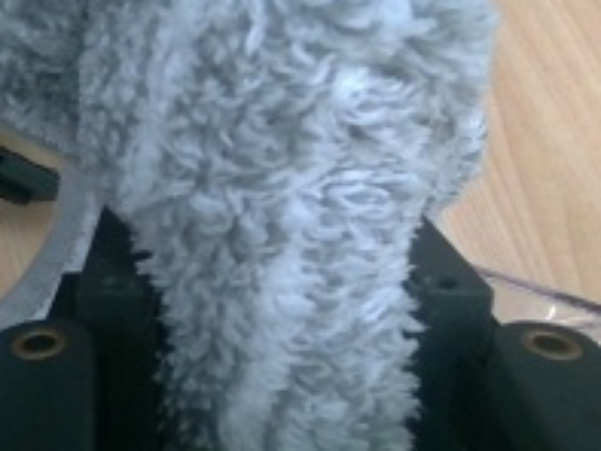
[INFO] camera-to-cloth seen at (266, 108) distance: 7.0 cm.
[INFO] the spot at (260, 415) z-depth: 7.6 cm.
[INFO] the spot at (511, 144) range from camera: 29.4 cm.
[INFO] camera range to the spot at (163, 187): 7.4 cm.
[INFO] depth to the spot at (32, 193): 23.1 cm.
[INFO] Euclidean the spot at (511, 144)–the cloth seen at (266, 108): 24.3 cm.
